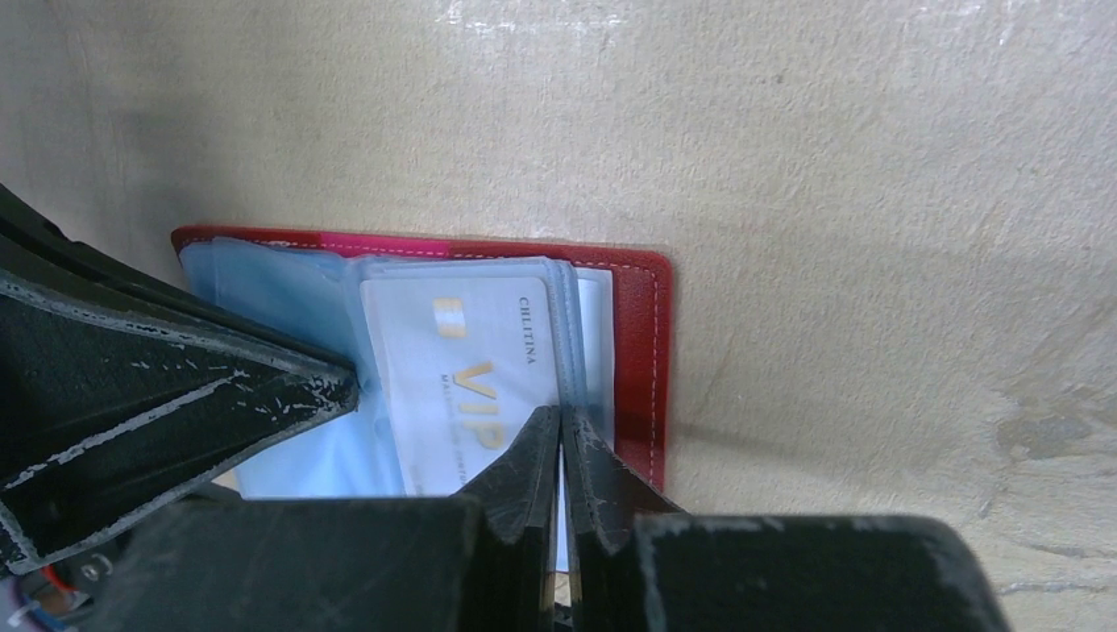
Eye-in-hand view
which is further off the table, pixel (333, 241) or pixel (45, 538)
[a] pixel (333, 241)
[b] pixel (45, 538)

b

